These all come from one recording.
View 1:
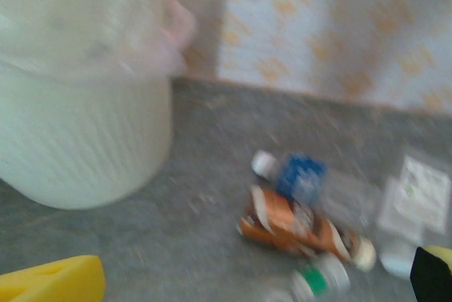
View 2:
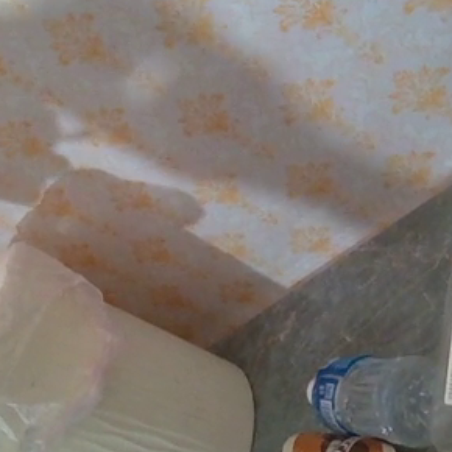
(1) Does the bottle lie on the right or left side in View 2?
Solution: right
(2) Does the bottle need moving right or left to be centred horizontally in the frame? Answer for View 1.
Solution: left
